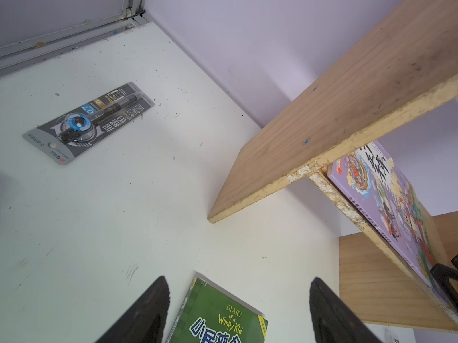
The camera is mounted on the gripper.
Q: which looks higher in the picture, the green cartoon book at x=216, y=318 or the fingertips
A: the fingertips
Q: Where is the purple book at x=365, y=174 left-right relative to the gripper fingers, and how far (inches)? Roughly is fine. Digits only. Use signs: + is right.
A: 6
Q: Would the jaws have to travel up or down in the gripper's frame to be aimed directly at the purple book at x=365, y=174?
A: down
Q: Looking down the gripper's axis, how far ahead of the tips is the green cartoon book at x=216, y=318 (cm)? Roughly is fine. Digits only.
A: 10
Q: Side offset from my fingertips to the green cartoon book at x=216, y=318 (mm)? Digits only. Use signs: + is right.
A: -34
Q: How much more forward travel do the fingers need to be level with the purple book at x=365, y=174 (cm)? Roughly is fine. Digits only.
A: 16
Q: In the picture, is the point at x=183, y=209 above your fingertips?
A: yes
